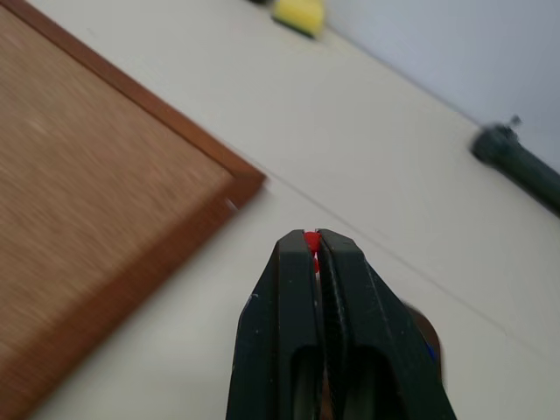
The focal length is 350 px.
1. How far back from pixel column 63, row 247 is pixel column 111, row 108 along the optical axis?
A: 3.7 centimetres
B: 7.8 centimetres
C: 0.9 centimetres
D: 1.8 centimetres
B
2. How far back from pixel column 103, row 367 is pixel column 117, row 239 along the optical axis?
A: 3.3 centimetres
B: 5.8 centimetres
A
3. How far back from pixel column 157, row 209 is pixel column 478, row 163 along the optical axis?
A: 12.8 centimetres
B: 60.0 centimetres
C: 129.6 centimetres
D: 27.8 centimetres
D
4. How far into the scene is pixel column 133, row 216, counting from the camera?
A: 18.7 centimetres
B: 35.4 centimetres
A
5. What's the length of the vector from pixel column 157, row 209 to pixel column 63, row 247?
A: 53.9 centimetres
B: 24.7 centimetres
C: 11.3 centimetres
D: 5.2 centimetres
D
6. Measure pixel column 103, row 367 to pixel column 111, row 108, straight line.
A: 11.4 centimetres
B: 17.3 centimetres
C: 26.2 centimetres
D: 39.7 centimetres
B
7. Distance from pixel column 478, row 163 to pixel column 133, row 216?
A: 31.0 centimetres
B: 46.4 centimetres
C: 69.4 centimetres
D: 103.8 centimetres
B
